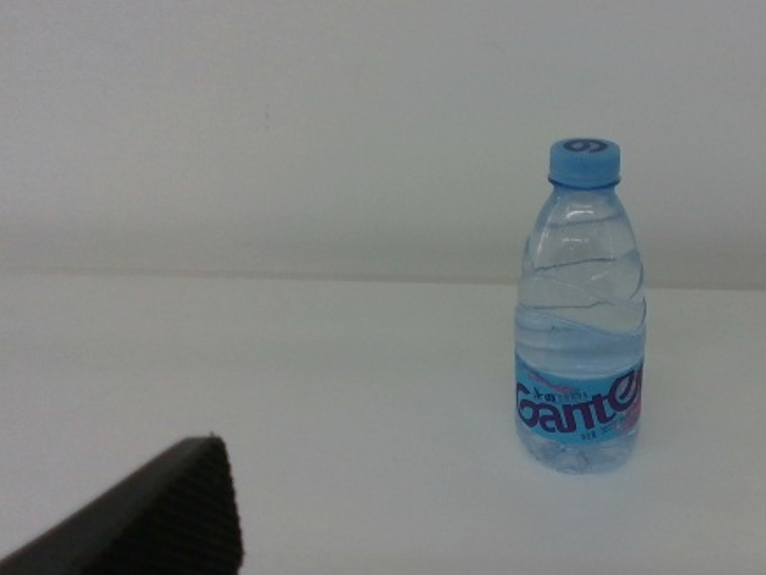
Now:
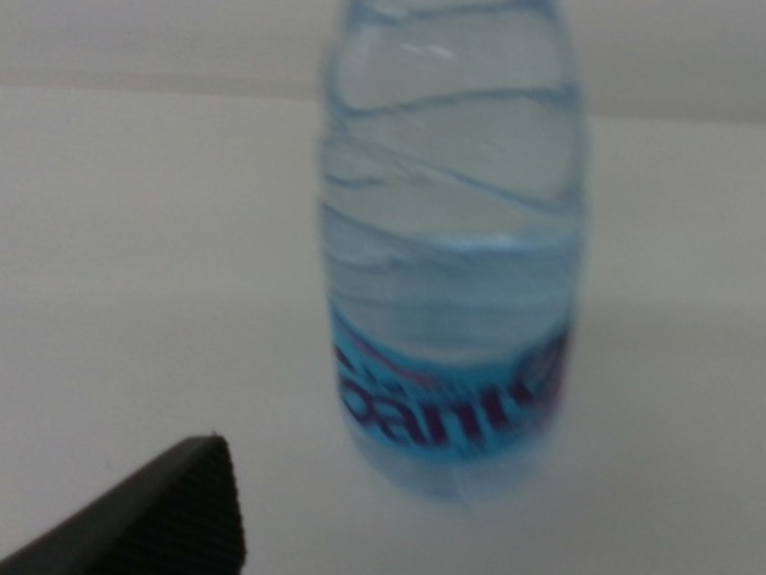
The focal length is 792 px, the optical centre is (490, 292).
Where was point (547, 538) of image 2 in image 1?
[632, 496]
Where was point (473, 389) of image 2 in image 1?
[589, 395]
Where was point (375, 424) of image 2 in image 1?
[538, 423]
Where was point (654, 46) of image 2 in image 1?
[705, 240]
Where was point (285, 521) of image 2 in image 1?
[489, 484]
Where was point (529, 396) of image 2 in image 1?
[618, 404]
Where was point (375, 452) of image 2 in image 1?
[536, 446]
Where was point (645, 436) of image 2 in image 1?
[690, 453]
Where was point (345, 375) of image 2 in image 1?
[523, 399]
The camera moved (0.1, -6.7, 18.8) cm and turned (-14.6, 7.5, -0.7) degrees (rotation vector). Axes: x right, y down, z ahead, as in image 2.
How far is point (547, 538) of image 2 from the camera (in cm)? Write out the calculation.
Same point in image 1: (632, 496)
Lens distortion: small
Corrected for the turn = (632, 496) rotated by (14.6, -7.5, 0.7) degrees = (522, 289)
Parallax in y = 289 - 538 = -249 px
Pixels from centre = 289 - 292 = -3 px
Depth = (focal length * move down - pixels from centre * move ahead) / parallax = (792 * (-6.7) - (-3) * 18.8) / (-249) = (-5306.4 - (-56.4)) / (-249) = -5250 / (-249) = 21.1 cm
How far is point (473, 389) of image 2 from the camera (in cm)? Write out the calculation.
Same point in image 1: (589, 395)
Lens distortion: small
Corrected for the turn = (589, 395) rotated by (14.6, -7.5, 0.7) degrees = (484, 192)
Parallax in y = 192 - 389 = -197 px
Pixels from centre = 192 - 292 = -100 px
Depth = (focal length * move down - pixels from centre * move ahead) / parallax = (792 * (-6.7) - (-100) * 18.8) / (-197) = (-5306.4 - (-1880)) / (-197) = -3426.4 / (-197) = 17.4 cm
